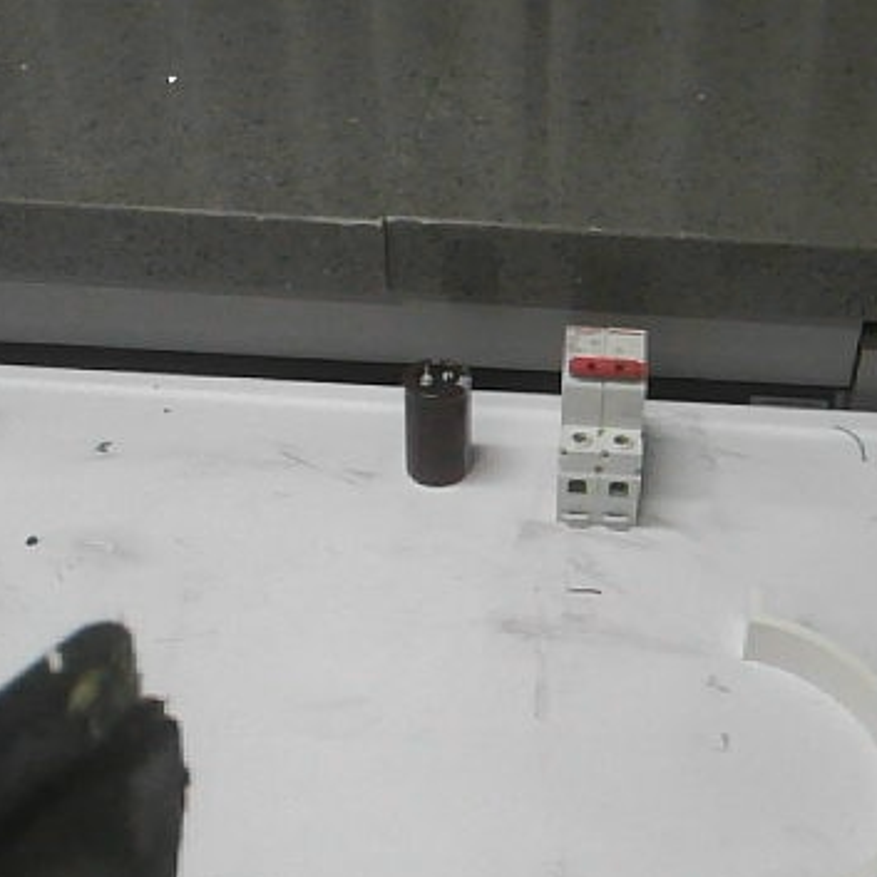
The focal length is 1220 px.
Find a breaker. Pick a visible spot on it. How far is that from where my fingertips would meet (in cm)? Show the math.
Where the fingertips would meet: at (565, 702), depth ~ 11.7 cm
Breaker: at (604, 358), depth ~ 51.1 cm
Forward = object depth - fingertip depth = 51.1 - 11.7 = 39.4 cm
Right of the fingertips ~ 2.7 cm
Down from the fingertips ~ -3.5 cm
Total distance = sqrt(forward**2 + right**2 + down**2) = sqrt(39.4**2 + 2.7**2 + (-3.5)**2) = 39.6 cm
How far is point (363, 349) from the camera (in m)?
0.613
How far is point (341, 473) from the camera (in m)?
0.560
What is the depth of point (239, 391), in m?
0.610
